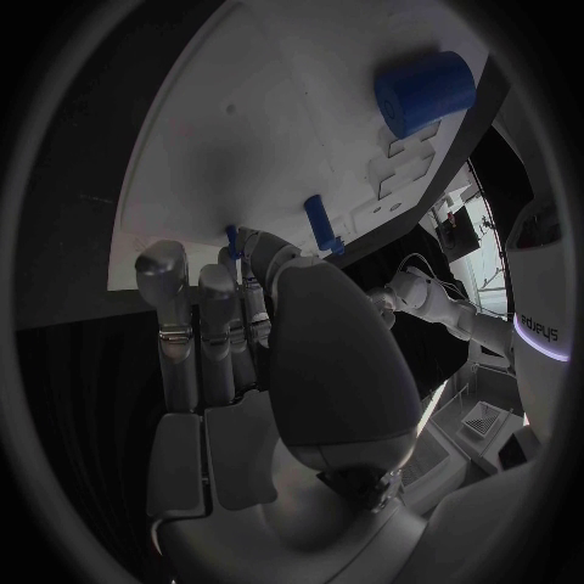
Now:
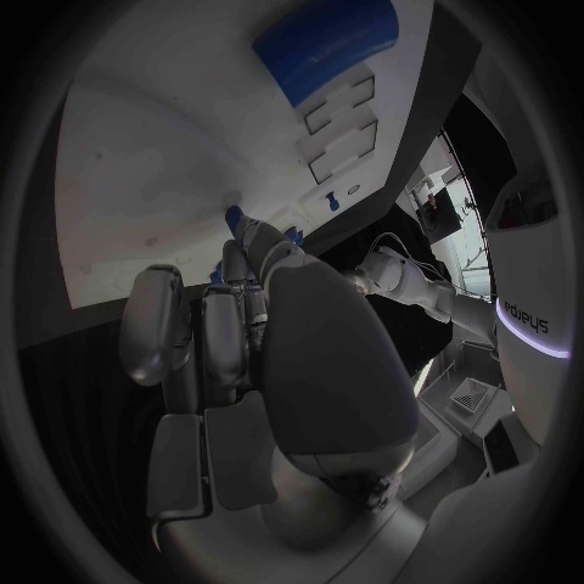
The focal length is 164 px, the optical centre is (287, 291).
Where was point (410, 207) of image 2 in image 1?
[430, 225]
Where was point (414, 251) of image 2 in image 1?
[436, 270]
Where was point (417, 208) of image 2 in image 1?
[437, 226]
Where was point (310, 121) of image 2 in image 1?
[392, 147]
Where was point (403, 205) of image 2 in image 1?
[424, 223]
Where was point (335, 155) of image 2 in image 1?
[398, 177]
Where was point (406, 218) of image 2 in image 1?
[426, 236]
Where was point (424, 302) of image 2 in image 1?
[446, 320]
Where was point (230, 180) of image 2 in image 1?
[318, 183]
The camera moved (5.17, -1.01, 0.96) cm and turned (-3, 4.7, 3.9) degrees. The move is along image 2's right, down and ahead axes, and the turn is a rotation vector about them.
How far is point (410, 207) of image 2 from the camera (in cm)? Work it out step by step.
Same point in image 1: (430, 225)
Lens distortion: too large to triangulate
Depth by eye ≈ 129.8 cm
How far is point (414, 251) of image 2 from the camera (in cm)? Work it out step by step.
Same point in image 1: (436, 270)
Lens distortion: too large to triangulate
Depth by eye ≈ 122.0 cm
